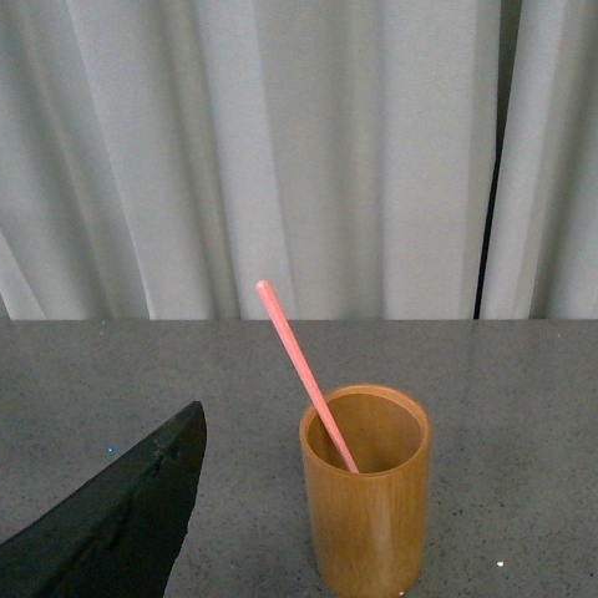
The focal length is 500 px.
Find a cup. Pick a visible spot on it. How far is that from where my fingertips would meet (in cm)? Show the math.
Where the fingertips would meet: at (398, 417), depth ≈ 10.0 cm
Cup: at (368, 513), depth ≈ 29.1 cm
Ahead = object depth - fingertip depth = 29.1 - 10.0 = 19.1 cm
Right of the fingertips ≈ -0.3 cm
Down from the fingertips ≈ 10.0 cm
Distance = sqrt(ahead^2 + right^2 + down^2) = sqrt(19.1^2 + (-0.3)^2 + 10.0^2) = 21.6 cm
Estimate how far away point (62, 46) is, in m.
0.528
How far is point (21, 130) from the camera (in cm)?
55.1
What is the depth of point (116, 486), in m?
0.074
